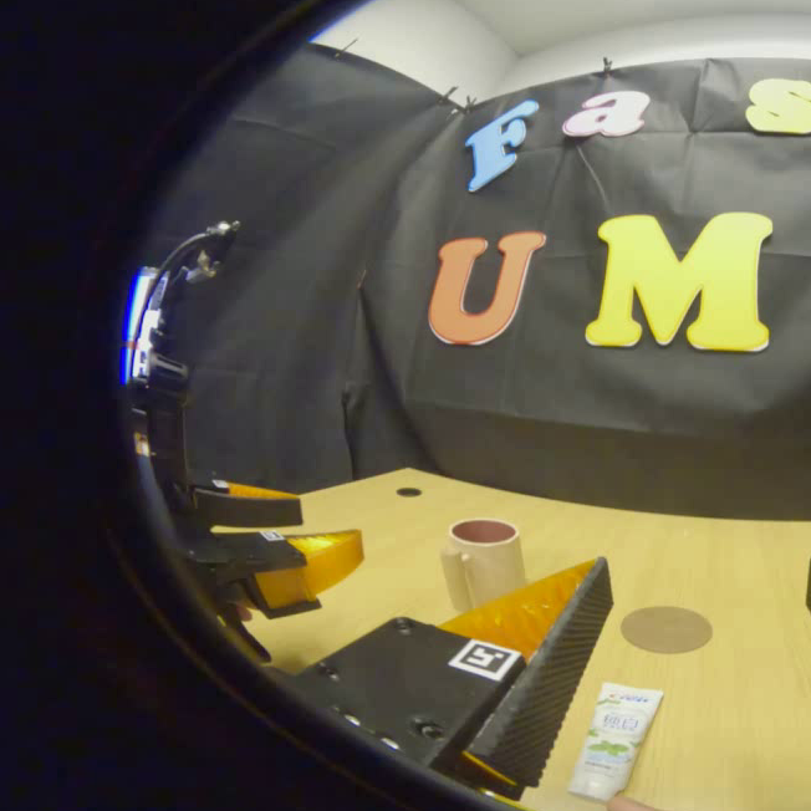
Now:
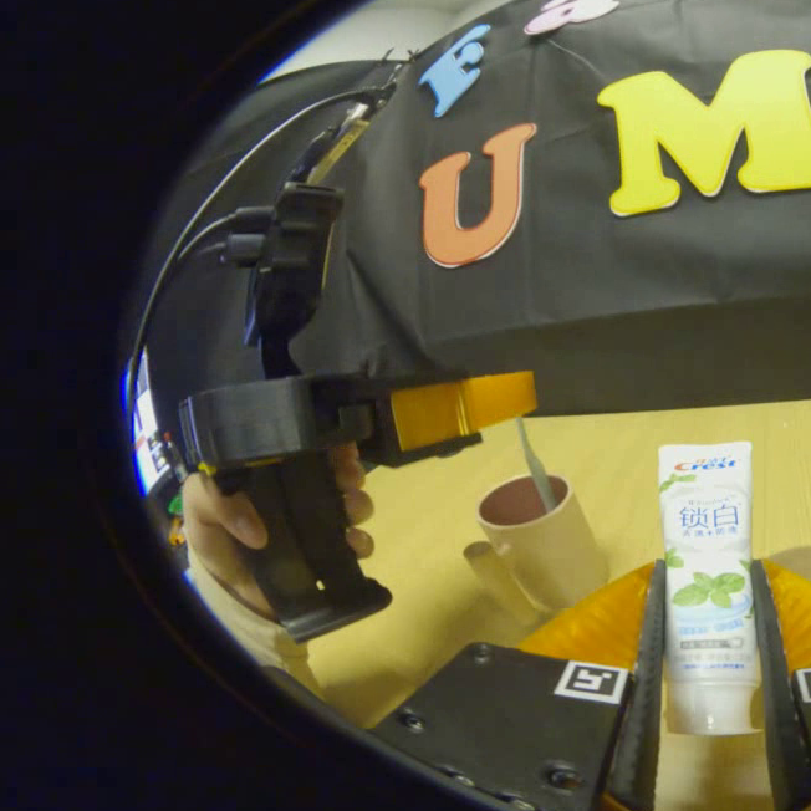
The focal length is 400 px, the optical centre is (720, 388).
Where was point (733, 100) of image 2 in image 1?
[699, 260]
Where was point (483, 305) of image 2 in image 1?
[466, 385]
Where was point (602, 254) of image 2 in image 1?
[570, 371]
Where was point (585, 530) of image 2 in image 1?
[520, 566]
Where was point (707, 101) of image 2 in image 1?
[680, 257]
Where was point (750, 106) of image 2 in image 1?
[711, 268]
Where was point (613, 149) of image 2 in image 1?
[599, 283]
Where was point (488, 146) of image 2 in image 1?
[503, 242]
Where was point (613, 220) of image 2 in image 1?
[585, 346]
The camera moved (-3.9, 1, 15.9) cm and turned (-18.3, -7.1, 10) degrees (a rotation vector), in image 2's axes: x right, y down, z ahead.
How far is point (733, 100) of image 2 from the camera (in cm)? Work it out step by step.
In image 1: (699, 260)
Lens distortion: too large to triangulate
Depth ≈ 45.2 cm
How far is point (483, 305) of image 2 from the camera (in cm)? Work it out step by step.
In image 1: (466, 385)
Lens distortion: too large to triangulate
Depth ≈ 63.4 cm
